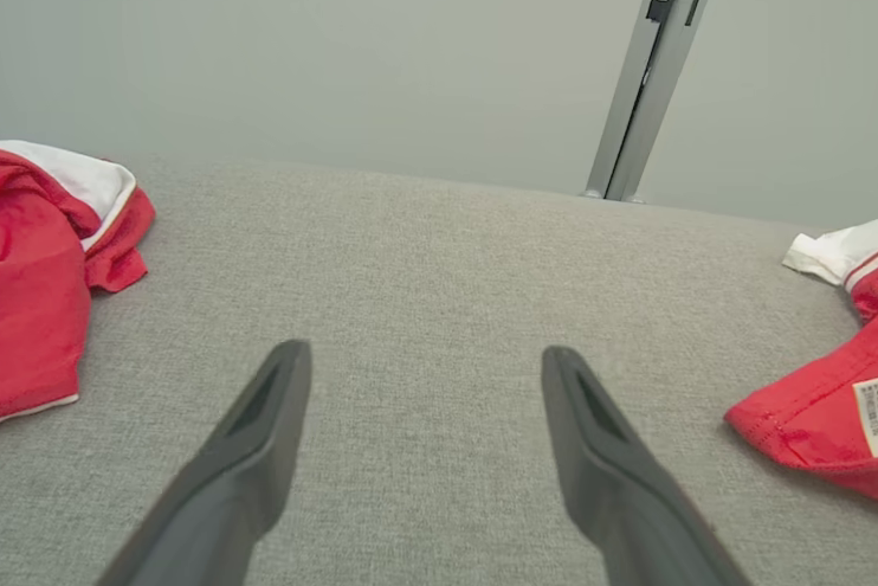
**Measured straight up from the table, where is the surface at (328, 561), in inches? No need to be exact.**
0 inches

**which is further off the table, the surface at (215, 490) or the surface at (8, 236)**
the surface at (215, 490)

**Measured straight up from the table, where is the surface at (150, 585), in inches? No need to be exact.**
5 inches

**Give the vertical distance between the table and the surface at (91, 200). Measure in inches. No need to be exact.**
1 inch

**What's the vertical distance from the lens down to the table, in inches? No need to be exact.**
7 inches

